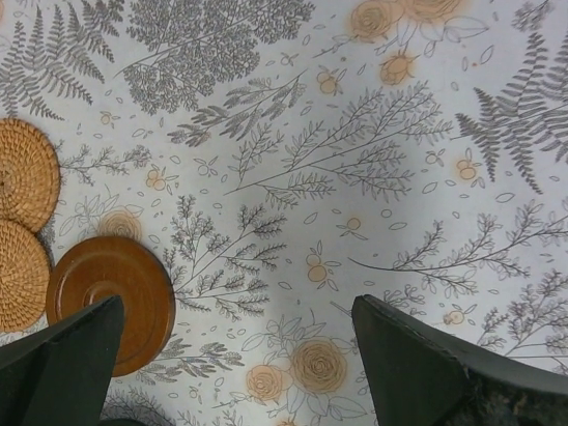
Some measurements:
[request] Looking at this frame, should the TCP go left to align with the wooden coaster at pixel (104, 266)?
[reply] yes
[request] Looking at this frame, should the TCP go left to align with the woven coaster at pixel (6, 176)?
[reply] yes
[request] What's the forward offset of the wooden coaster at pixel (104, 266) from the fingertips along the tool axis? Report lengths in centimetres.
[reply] 11.3
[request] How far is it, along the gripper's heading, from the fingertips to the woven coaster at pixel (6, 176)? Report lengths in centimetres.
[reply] 18.7
